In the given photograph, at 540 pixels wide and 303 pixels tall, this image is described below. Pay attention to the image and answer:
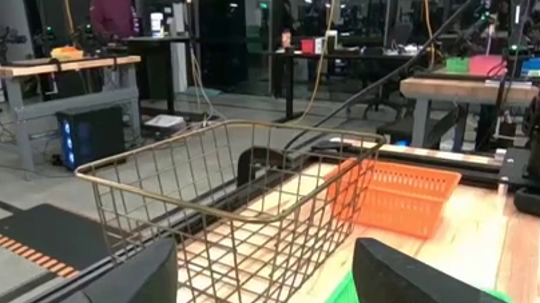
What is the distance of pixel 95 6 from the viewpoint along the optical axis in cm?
350.1

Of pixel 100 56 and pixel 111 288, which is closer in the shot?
pixel 111 288

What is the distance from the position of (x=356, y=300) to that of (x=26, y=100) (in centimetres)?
363.2

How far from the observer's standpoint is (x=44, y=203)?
260.9cm

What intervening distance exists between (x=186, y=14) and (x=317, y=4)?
1.31 m

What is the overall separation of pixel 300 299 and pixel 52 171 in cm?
326.6

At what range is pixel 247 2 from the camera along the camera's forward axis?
474.5 cm

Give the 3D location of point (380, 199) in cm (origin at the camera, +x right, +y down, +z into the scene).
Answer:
(13.6, 6.1, 55.3)

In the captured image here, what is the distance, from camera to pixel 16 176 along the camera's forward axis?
308.3 cm

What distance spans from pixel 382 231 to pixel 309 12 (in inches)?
158.93

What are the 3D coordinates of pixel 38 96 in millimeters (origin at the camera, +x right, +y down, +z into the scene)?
(-1860, -442, 3338)

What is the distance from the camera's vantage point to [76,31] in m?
3.46

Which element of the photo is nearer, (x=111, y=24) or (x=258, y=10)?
(x=111, y=24)

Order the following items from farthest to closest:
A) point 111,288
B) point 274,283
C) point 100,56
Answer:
point 100,56 > point 274,283 > point 111,288

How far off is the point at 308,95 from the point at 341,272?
4247mm

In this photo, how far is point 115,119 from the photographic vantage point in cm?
335.3

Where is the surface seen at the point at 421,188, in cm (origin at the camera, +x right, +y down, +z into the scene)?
(20.8, 5.3, 61.7)

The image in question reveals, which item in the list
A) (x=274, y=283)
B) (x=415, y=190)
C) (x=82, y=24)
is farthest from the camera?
(x=82, y=24)

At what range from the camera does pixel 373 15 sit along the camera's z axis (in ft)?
13.86

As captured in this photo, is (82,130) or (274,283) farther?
(82,130)

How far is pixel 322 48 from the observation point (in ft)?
11.00

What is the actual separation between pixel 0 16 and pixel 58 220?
349.3 centimetres

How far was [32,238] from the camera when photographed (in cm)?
215.8
